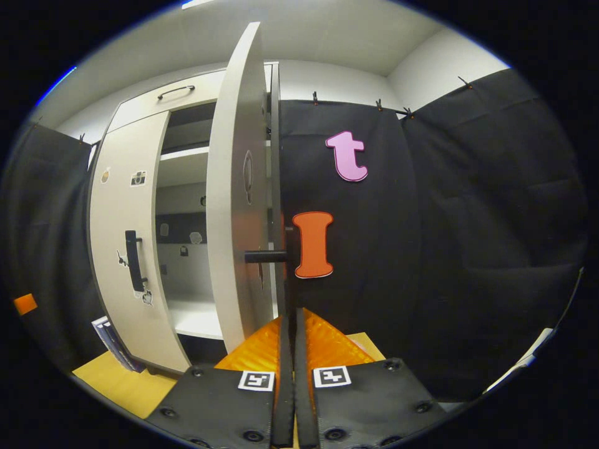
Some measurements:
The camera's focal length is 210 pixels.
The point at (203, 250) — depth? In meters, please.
~0.319 m
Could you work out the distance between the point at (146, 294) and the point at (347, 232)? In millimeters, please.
~401 mm
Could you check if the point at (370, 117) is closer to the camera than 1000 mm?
Yep
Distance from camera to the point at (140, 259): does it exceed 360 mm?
Nope
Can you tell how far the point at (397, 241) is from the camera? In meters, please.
~0.444 m
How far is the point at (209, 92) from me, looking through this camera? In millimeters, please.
~180 mm
